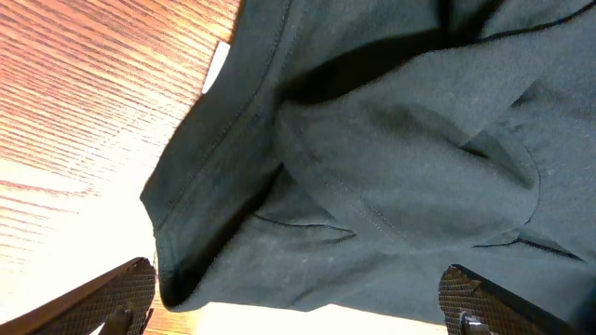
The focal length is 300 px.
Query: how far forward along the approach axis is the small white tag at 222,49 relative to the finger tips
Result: Approximately 0.076 m
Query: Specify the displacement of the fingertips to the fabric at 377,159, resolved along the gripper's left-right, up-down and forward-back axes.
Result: Right: 0.041 m, then up: 0.007 m, then forward: 0.073 m
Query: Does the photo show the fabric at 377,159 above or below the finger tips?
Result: Above
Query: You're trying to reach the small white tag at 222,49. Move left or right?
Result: Left
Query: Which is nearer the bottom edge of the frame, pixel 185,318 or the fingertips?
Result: Pixel 185,318
